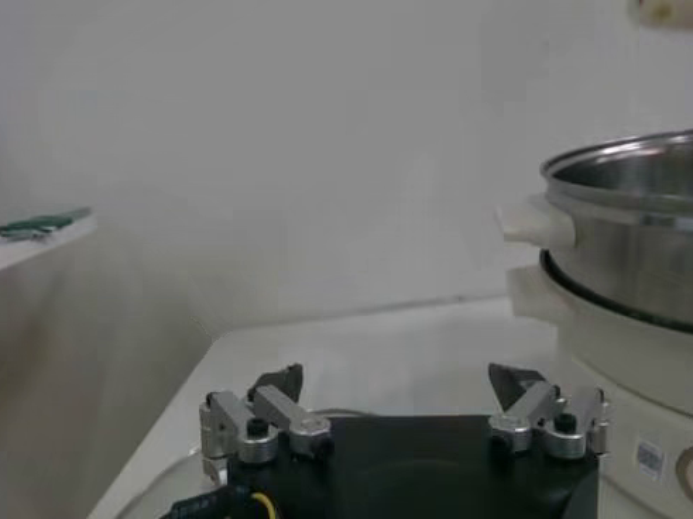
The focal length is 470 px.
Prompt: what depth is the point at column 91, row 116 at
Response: Somewhere near 62.8 centimeters.

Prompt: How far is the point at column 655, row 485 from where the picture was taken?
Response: Estimated at 27.3 centimeters.

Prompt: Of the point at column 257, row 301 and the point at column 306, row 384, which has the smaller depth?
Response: the point at column 306, row 384

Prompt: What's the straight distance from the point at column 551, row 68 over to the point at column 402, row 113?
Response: About 18.9 centimeters, straight-line.

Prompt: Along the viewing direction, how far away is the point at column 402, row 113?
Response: Looks like 58.9 centimeters.

